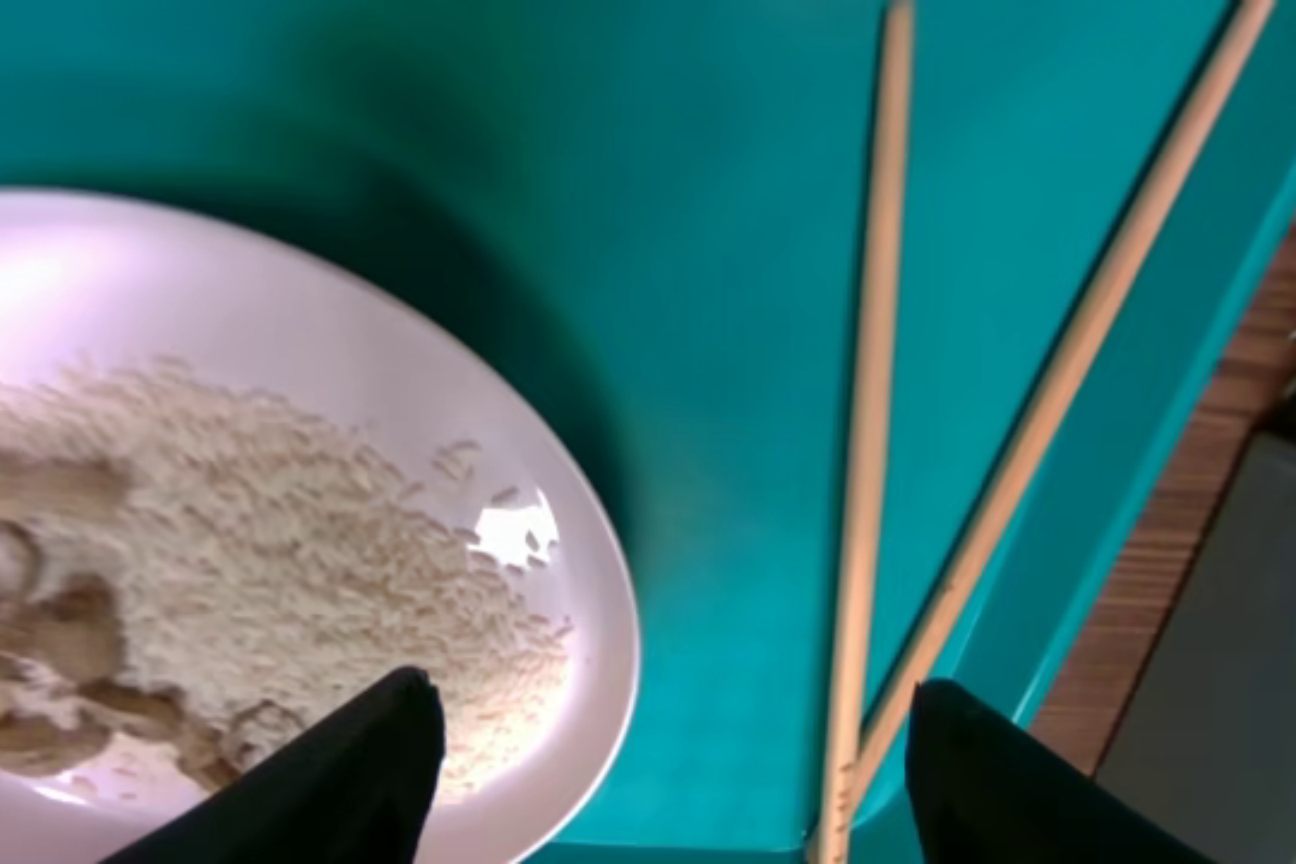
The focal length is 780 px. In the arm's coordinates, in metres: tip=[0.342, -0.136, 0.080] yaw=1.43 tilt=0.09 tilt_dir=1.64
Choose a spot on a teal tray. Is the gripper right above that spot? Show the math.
Teal tray: at (574, 166)
Where the gripper would land: (641, 434)
Error right in the image ≈ -0.011 m
Error up in the image ≈ 0.055 m
Image right, in the arm's axes = (cos(yaw), sin(yaw)) = (cos(1.43), sin(1.43)) = (0.140, 0.990)
Image up, in the arm's axes = (-sin(yaw), cos(yaw)) = (-0.990, 0.140)
Move = error right * image right + error up * image up = -0.011 * (0.140, 0.990) + 0.055 * (-0.990, 0.140) = (-0.056, -0.003) m
New position = tip + move = (0.342, -0.136) + (-0.056, -0.003) = (0.286, -0.139) m
Distance to move = sqrt((-0.056)^2 + (-0.003)^2) = 0.056 m
Lined up (within 0.02 m)? 0.056 >= 0.02, so no
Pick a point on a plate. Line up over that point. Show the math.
Plate: at (58, 279)
Where the gripper would land: (641, 434)
Error right in the image ≈ -0.102 m
Error up in the image ≈ 0.038 m
Image right, in the arm's axes = (cos(yaw), sin(yaw)) = (cos(1.43), sin(1.43)) = (0.140, 0.990)
Image up, in the arm's axes = (-sin(yaw), cos(yaw)) = (-0.990, 0.140)
Move = error right * image right + error up * image up = -0.102 * (0.140, 0.990) + 0.038 * (-0.990, 0.140) = (-0.052, -0.096) m
New position = tip + move = (0.342, -0.136) + (-0.052, -0.096) = (0.290, -0.232) m
Distance to move = sqrt((-0.052)^2 + (-0.096)^2) = 0.109 m
Lined up before the move (within 0.02 m)? 0.109 >= 0.02, so no
